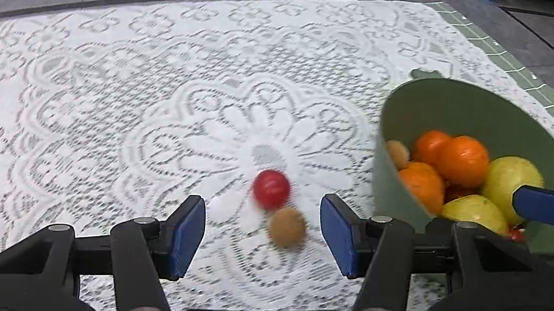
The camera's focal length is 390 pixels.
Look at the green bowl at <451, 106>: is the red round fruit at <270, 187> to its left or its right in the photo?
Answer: left
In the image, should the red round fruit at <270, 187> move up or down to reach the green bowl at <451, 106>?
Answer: up
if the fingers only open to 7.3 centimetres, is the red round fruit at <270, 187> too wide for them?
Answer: no
